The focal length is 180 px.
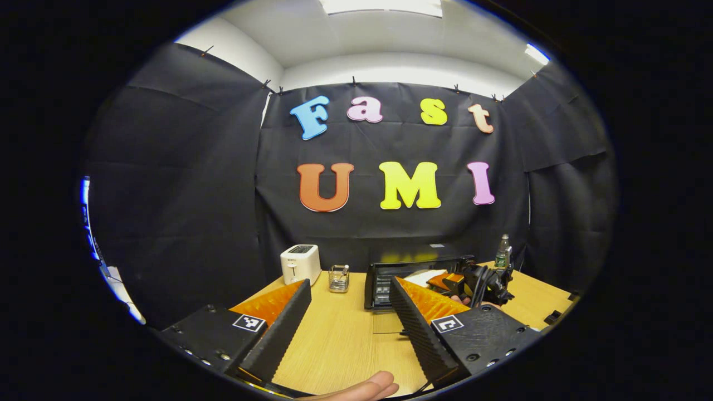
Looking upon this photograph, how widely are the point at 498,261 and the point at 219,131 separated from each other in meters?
1.403

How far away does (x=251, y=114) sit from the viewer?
2.532 ft

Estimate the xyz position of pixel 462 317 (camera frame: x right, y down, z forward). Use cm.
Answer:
(5.6, 6.7, 6.1)

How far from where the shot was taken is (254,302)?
3.46 inches

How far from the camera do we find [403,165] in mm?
926

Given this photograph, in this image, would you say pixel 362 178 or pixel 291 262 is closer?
pixel 291 262

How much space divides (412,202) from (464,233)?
0.361 meters

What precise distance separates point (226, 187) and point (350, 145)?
0.690 m

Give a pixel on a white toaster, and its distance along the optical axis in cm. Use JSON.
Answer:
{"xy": [299, 264], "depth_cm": 57.9}

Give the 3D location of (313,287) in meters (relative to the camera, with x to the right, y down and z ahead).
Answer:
(-0.154, 0.358, 0.598)

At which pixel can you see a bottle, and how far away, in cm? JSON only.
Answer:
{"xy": [502, 253], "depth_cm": 50.2}

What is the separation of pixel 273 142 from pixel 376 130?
60.8 cm

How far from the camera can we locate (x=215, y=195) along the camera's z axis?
621 mm

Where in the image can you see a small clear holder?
(338, 278)

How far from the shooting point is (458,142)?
34.94 inches

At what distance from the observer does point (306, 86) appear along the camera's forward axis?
38.48 inches

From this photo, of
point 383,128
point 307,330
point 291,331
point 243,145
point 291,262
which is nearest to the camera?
point 291,331

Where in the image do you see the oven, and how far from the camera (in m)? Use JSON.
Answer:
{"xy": [380, 278], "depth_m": 0.453}

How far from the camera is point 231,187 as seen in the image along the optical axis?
0.707 m

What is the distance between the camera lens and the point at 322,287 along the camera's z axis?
599 millimetres

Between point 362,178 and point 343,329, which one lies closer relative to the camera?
point 343,329
